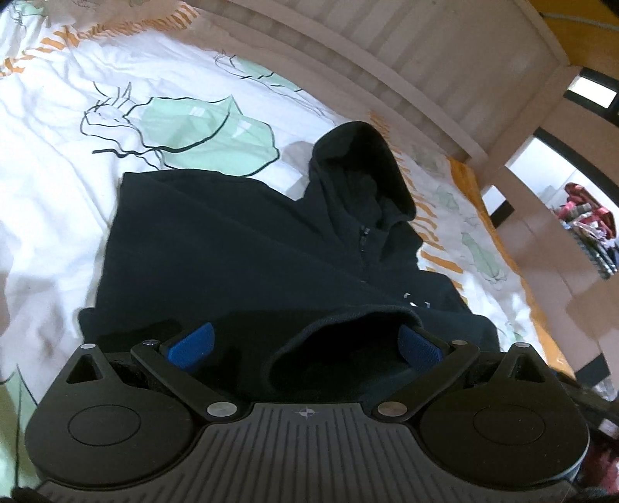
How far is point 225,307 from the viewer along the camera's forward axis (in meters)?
0.177

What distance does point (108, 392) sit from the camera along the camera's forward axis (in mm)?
57

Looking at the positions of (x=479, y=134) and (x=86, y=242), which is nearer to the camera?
(x=86, y=242)

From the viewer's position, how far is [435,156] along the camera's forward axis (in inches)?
39.60

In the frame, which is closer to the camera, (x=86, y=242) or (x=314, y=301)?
(x=86, y=242)

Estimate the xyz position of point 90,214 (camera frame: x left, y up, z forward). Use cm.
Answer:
(15.7, 3.3, 16.5)

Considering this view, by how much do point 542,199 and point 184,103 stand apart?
184.5 cm

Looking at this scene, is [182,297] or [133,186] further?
[133,186]

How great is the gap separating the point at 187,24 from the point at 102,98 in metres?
0.727

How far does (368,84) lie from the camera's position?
3.160 feet

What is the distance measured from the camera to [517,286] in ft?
1.918

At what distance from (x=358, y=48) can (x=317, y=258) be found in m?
0.994

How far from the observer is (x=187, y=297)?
0.165m

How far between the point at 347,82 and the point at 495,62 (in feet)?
2.254

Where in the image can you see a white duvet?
[58,163]

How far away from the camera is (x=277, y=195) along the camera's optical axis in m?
0.286

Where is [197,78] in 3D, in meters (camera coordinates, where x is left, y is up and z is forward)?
(0.200, 0.332, 0.427)

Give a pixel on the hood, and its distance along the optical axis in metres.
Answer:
(360, 163), 0.444 metres

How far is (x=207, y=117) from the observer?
36.1 cm
